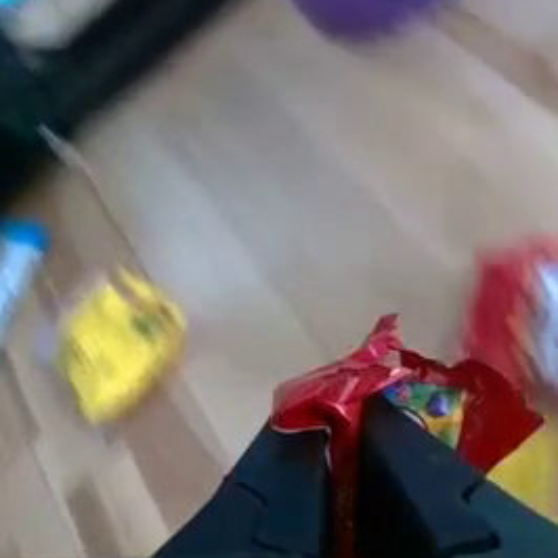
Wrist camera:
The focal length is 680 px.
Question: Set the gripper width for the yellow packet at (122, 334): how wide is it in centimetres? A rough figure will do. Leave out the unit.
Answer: 7

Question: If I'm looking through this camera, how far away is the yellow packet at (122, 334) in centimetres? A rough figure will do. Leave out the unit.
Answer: 36

